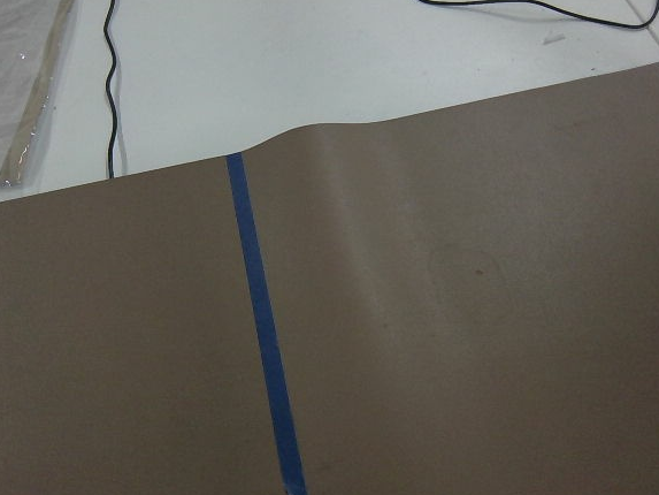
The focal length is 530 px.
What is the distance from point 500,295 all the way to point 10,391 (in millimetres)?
264

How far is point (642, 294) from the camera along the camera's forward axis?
287mm

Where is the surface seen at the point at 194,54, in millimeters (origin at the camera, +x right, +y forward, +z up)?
(-134, 531, 192)

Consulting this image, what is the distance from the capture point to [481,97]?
0.490 m

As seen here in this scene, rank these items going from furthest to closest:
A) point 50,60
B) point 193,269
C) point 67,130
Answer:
point 50,60, point 67,130, point 193,269

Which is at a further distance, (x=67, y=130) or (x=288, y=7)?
(x=288, y=7)

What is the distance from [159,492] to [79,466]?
4.2 cm

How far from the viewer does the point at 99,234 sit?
318mm

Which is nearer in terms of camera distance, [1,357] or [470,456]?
[470,456]

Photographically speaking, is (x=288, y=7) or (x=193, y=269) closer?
(x=193, y=269)

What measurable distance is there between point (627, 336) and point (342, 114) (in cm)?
30.4

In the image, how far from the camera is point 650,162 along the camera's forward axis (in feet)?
1.064

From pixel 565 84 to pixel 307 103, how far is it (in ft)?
0.746

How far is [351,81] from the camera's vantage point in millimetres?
506

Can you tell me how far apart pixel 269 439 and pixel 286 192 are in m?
0.142

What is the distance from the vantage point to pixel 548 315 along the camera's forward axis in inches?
11.16

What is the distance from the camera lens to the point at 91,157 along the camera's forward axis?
1.566 feet

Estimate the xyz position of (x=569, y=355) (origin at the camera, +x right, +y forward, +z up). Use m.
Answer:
(0.122, 0.274, -0.055)

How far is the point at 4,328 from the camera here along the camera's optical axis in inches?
11.56

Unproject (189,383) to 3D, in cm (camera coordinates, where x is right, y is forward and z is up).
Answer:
(-7.2, 27.5, -7.0)

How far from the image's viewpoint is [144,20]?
55.8cm

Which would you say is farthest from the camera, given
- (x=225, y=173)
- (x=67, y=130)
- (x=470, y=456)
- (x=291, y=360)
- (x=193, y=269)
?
(x=67, y=130)

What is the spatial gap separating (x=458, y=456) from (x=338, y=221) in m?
0.140
